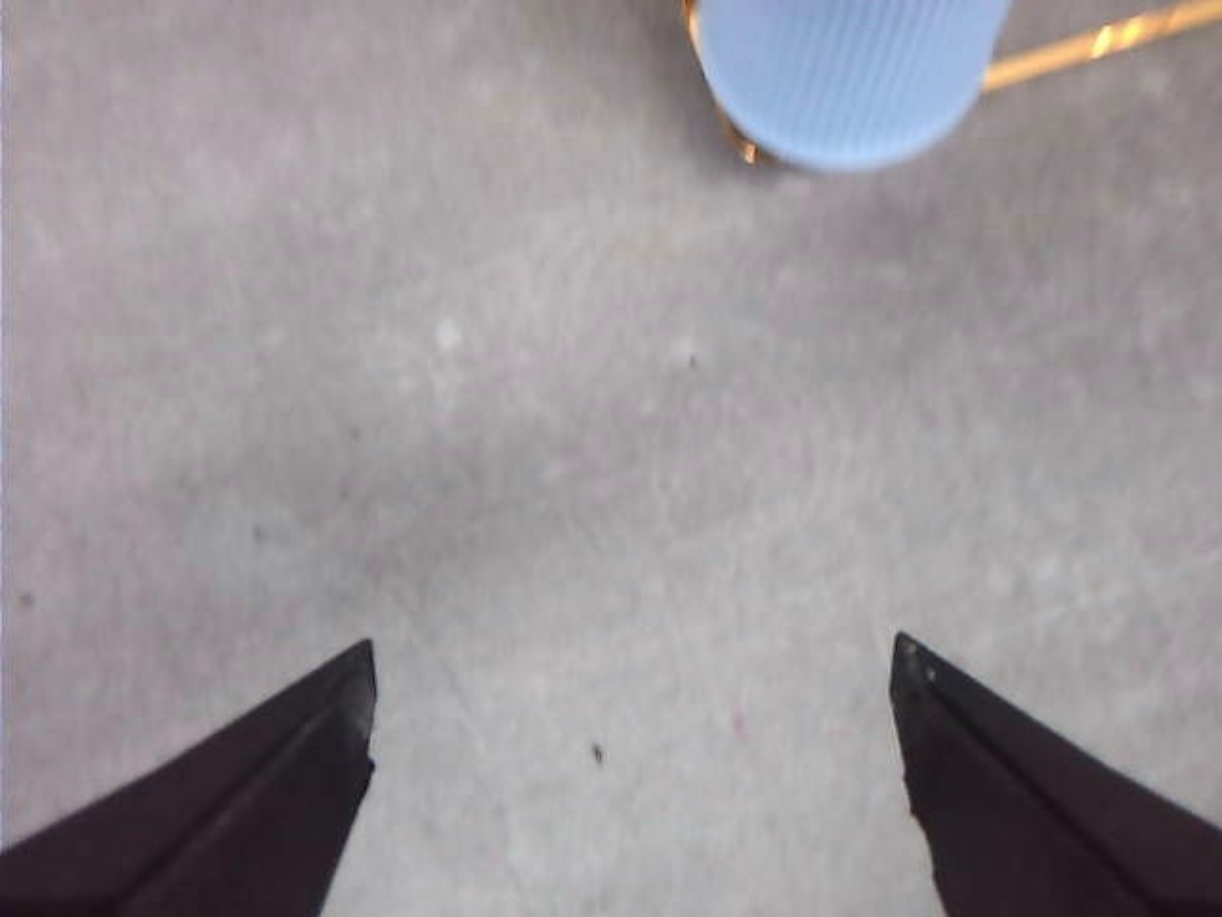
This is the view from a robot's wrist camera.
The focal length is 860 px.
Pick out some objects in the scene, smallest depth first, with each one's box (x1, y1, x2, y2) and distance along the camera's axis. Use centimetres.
- blue ribbed cup: [699, 0, 1010, 170], 21.8 cm
- thin wooden stick: [983, 0, 1222, 92], 29.8 cm

